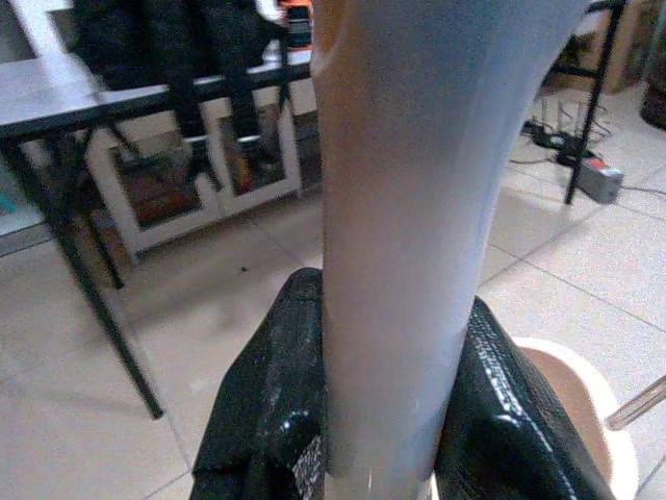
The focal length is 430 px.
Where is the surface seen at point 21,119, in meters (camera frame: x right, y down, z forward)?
(-0.407, -0.171, 0.546)

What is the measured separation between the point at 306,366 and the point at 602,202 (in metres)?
1.513

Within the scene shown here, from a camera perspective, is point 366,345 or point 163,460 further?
point 163,460

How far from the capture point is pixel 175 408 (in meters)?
0.863

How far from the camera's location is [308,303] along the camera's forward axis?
7.0 cm

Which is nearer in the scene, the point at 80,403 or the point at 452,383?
the point at 452,383

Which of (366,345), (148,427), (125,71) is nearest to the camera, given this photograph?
(366,345)

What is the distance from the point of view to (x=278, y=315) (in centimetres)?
7.3

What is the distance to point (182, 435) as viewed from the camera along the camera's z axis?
2.690 ft

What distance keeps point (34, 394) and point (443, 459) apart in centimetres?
110.8

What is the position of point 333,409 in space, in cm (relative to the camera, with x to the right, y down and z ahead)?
(0.0, 2.5, 6.8)

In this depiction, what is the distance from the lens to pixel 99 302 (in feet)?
2.332

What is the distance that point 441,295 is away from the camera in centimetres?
5.4

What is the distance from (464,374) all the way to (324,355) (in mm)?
21

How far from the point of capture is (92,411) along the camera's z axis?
871mm

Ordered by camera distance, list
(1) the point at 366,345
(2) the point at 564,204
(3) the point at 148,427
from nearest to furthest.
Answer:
(1) the point at 366,345, (3) the point at 148,427, (2) the point at 564,204

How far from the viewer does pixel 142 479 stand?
2.508 feet

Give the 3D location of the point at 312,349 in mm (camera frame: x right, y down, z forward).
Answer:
(-3, 14, 63)

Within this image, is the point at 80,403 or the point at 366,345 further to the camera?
the point at 80,403

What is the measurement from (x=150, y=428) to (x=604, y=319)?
995 millimetres

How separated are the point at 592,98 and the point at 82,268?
4.176ft

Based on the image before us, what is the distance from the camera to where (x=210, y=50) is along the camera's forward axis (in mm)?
575
